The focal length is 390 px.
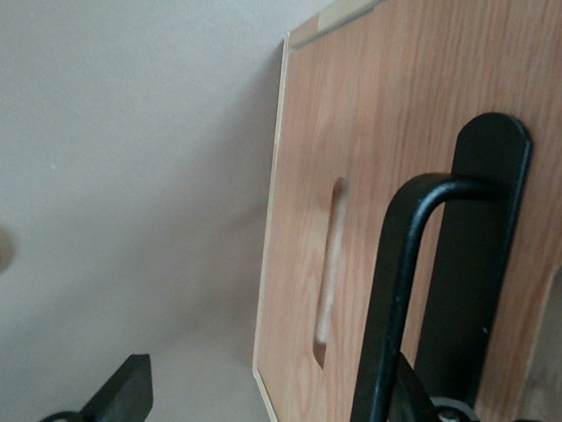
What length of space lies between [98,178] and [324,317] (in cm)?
22.0

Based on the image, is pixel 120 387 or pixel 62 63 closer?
pixel 120 387

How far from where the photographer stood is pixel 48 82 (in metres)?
0.305

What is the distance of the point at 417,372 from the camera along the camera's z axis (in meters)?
0.155

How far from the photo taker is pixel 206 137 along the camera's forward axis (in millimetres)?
347

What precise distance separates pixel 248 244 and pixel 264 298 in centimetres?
5.5

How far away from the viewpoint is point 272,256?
35.9 cm

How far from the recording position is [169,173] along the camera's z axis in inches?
13.59

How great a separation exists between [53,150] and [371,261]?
0.881ft

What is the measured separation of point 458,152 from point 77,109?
293 millimetres

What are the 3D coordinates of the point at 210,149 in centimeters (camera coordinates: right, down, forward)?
(-6.3, -5.5, 35.0)

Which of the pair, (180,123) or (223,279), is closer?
(180,123)

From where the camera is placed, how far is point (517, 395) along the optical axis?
119 mm

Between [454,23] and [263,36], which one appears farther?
[263,36]

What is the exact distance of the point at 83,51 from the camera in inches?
12.10

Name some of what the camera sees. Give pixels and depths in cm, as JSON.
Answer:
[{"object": "top drawer", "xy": [399, 170], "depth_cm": 17.6}]

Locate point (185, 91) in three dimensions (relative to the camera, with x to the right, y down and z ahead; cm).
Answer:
(-8.1, -10.1, 33.4)

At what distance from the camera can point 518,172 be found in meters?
0.117
